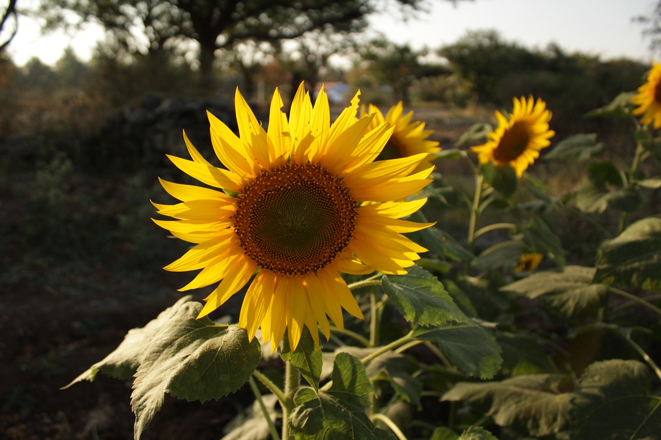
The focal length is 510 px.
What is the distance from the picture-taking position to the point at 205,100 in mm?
10555

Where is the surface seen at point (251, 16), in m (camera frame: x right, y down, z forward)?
(-2.78, -7.19, 18.02)

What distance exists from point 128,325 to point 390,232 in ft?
10.7

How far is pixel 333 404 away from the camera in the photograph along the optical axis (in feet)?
4.62

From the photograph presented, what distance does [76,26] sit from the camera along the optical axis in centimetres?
1547

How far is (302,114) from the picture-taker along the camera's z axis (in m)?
1.29

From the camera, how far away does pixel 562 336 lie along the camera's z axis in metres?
4.12

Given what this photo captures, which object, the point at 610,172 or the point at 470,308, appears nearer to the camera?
the point at 470,308

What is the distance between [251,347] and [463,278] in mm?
1767

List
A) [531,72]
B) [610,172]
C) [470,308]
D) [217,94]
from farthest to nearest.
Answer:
[531,72] > [217,94] > [610,172] > [470,308]

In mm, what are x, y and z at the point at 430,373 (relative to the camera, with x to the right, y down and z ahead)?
(569, 871, 2887)

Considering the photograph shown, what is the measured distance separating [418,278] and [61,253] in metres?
5.85

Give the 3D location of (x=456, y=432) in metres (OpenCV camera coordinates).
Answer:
(0.71, 1.20, 2.88)

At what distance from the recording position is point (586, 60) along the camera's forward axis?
922 inches

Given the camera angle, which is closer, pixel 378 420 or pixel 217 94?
pixel 378 420

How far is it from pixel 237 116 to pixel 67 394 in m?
2.56

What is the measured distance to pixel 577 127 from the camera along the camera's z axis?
1383 centimetres

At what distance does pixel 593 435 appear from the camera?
1.88 m

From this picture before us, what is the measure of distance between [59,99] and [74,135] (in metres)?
3.22

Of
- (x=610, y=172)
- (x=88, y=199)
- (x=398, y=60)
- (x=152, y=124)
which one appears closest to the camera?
(x=610, y=172)

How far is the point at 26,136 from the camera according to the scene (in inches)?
377

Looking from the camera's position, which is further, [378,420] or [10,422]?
[10,422]

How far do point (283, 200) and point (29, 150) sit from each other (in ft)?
31.3
